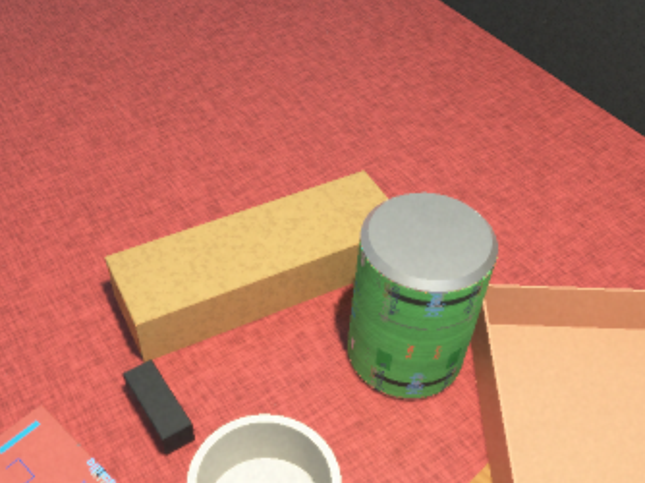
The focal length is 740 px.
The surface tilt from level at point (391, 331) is 90 deg.
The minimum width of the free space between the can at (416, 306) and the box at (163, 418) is 10.8 cm.
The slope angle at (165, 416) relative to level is 1 deg.
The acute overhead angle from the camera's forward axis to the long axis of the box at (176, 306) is 59 deg.
